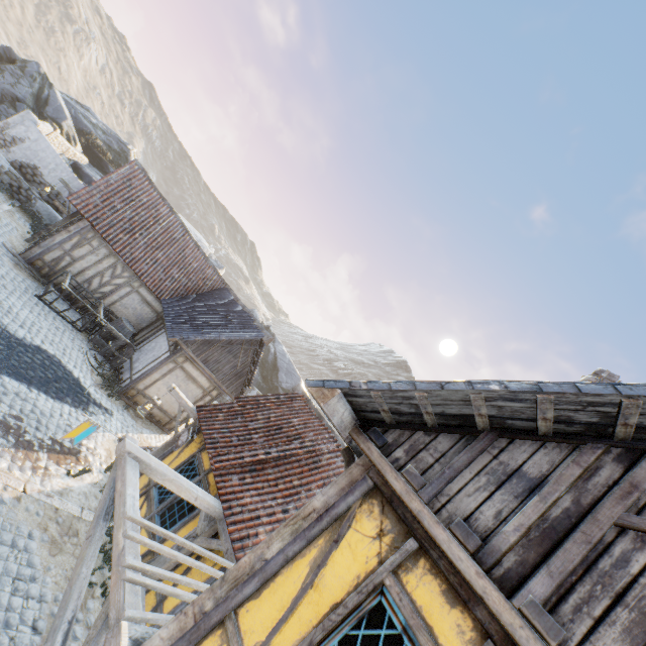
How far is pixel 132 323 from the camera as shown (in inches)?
618

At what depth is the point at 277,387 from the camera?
102 ft

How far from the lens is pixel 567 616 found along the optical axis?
2.06 meters

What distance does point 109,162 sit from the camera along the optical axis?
30766mm

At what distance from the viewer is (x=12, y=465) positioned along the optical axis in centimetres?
685

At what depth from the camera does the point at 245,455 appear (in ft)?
27.5

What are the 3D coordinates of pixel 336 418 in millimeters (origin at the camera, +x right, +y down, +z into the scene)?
(145, 1016, 3441)

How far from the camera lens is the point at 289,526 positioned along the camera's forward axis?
136 inches

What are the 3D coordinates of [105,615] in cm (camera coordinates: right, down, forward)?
(-243, 327, 361)

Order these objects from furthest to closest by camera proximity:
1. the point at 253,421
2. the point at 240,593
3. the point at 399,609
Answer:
the point at 253,421 → the point at 240,593 → the point at 399,609

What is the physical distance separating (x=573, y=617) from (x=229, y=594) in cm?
285

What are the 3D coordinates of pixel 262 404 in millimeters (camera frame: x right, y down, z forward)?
(-2006, 2714, 10789)

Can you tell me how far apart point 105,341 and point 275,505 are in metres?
11.6

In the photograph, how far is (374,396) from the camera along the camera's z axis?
10.5ft

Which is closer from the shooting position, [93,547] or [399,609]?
[399,609]

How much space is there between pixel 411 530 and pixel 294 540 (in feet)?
3.92

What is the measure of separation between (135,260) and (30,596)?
12.5 m

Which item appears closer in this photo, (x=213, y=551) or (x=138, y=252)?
(x=213, y=551)

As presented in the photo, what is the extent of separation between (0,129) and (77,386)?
1476 cm

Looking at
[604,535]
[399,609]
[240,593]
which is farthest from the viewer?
[240,593]

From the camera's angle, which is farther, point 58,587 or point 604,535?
point 58,587

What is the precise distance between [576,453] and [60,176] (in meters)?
23.4

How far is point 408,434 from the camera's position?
3.38m
